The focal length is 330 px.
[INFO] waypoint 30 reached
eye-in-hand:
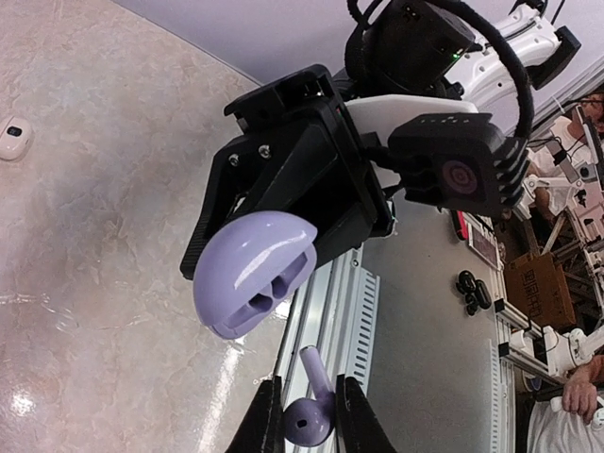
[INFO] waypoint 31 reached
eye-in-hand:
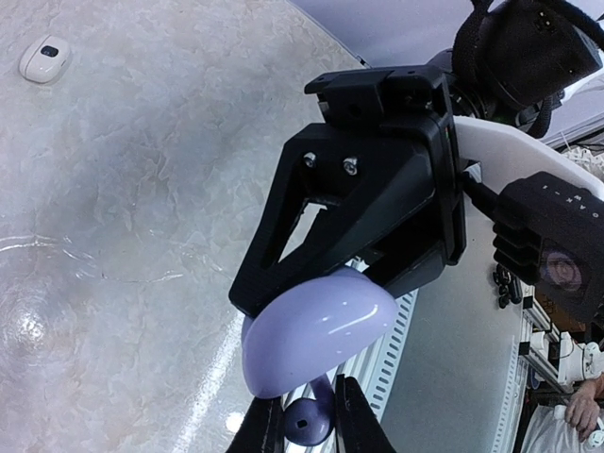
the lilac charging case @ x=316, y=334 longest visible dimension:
4.2 centimeters
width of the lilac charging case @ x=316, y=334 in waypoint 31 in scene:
2.3 centimeters
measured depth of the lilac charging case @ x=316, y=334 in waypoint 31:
7.8 centimeters
